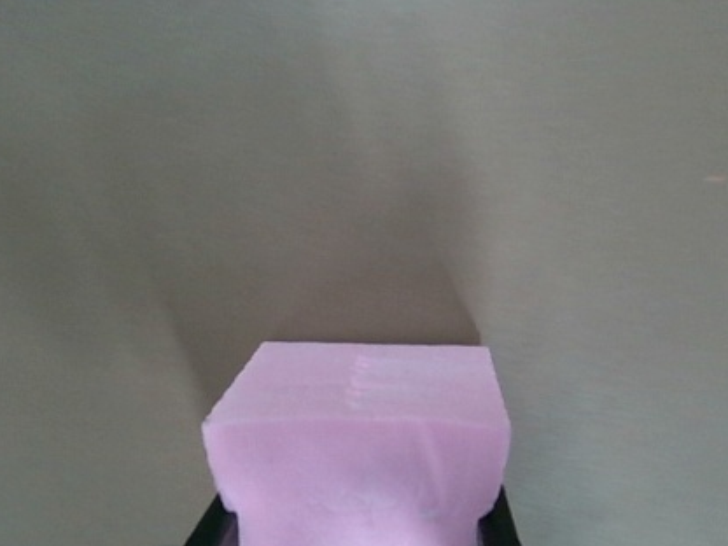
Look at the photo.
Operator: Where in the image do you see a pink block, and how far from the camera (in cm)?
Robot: (357,531), 14.2 cm
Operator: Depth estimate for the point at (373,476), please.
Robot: ~13.8 cm
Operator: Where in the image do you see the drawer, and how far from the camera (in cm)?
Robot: drawer not found
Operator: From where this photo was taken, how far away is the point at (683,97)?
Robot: ~17.9 cm
